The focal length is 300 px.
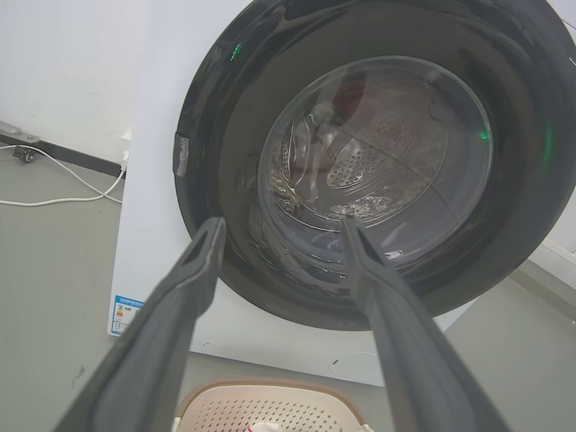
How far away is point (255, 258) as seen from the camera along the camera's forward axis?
1.443 ft

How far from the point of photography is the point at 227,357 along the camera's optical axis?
0.625 metres

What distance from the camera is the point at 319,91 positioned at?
1.177 feet

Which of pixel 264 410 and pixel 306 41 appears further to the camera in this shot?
pixel 264 410

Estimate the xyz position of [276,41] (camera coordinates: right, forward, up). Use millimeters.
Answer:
(-12, 292, 177)

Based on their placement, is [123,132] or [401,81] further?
[123,132]

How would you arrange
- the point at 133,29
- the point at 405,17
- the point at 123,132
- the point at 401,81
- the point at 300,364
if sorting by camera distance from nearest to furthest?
1. the point at 405,17
2. the point at 401,81
3. the point at 300,364
4. the point at 133,29
5. the point at 123,132

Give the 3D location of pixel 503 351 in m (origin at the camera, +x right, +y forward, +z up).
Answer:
(0.734, 0.993, -0.465)

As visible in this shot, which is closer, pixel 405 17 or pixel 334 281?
pixel 405 17

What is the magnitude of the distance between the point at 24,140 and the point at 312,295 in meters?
1.111

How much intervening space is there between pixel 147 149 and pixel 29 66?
868mm

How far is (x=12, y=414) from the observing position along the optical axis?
44.7 cm

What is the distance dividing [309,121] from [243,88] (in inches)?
4.42

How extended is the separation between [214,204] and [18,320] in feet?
1.703

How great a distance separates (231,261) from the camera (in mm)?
429

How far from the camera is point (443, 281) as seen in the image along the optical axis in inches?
17.91

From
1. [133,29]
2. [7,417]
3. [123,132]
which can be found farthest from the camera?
[123,132]

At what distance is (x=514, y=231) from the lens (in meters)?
0.401

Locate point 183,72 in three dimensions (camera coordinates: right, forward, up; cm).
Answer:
(-11.5, 32.1, 15.9)

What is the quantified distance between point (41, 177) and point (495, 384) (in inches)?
59.96

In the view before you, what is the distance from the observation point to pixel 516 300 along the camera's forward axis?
1.314 metres

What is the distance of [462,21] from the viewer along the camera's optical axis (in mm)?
282

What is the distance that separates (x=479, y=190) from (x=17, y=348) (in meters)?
0.818
